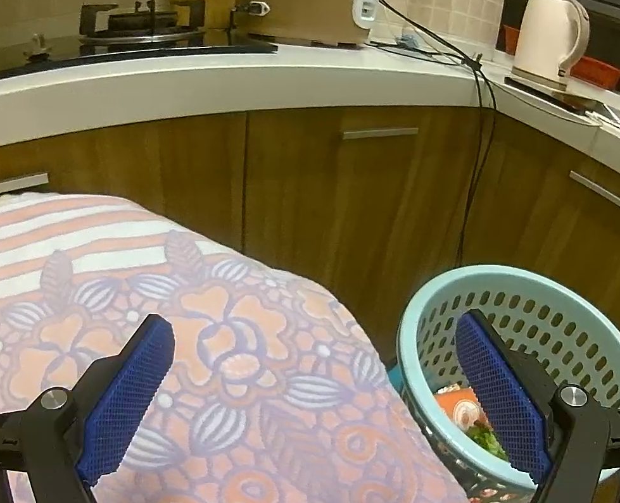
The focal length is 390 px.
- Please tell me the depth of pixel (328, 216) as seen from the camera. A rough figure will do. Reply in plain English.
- Roughly 57 centimetres from the viewpoint.
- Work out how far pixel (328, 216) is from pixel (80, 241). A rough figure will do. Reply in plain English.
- Somewhere around 37 centimetres.
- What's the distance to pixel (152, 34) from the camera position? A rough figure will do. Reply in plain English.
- About 48 centimetres from the camera.
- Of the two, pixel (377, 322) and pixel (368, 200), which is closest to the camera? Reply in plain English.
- Looks like pixel (368, 200).
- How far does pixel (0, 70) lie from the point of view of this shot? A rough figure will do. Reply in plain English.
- Somewhere near 29 centimetres.
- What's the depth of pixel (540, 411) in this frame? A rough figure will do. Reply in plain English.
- That's 7 centimetres.
